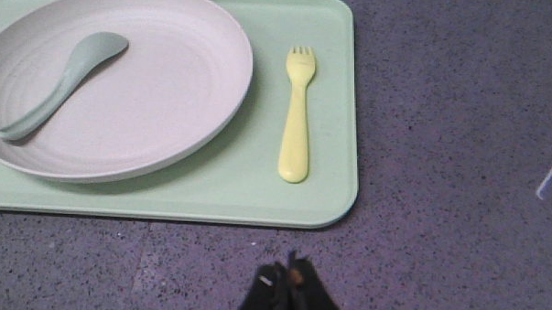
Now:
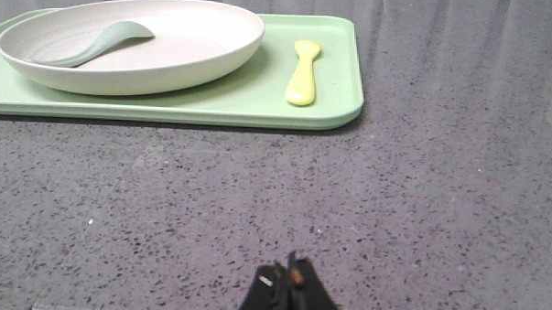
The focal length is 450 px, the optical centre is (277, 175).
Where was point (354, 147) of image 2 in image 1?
[347, 252]
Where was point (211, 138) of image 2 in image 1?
[204, 239]
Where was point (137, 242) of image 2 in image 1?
out of view
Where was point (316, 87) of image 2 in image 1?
[309, 141]
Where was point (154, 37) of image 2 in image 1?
[130, 45]
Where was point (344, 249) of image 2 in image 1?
out of view
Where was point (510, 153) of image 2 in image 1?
[497, 259]
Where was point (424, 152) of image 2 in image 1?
[414, 258]
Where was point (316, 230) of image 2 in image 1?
out of view
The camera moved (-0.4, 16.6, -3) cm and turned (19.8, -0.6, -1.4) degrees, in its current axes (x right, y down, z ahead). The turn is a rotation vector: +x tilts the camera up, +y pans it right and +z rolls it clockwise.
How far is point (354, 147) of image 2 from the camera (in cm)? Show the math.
Match in image 1: (347, 252)
Lens distortion: small
Corrected for the turn = (347, 252) rotated by (-19.8, 0.6, 1.4) degrees = (357, 432)
Parallax in y = 432 - 147 = 285 px
Pixels from centre = 432 - 175 = 257 px
Depth = (focal length * move down - pixels from centre * move ahead) / parallax = (450 * 16.6 - 257 * (-3)) / 285 = (7470 - (-771)) / 285 = 8241 / 285 = 28.9 cm
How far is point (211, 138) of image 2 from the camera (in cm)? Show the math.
Match in image 1: (204, 239)
Lens distortion: small
Corrected for the turn = (204, 239) rotated by (-19.8, 0.6, 1.4) degrees = (197, 411)
Parallax in y = 411 - 138 = 273 px
Pixels from centre = 411 - 175 = 236 px
Depth = (focal length * move down - pixels from centre * move ahead) / parallax = (450 * 16.6 - 236 * (-3)) / 273 = (7470 - (-708)) / 273 = 8178 / 273 = 30.0 cm
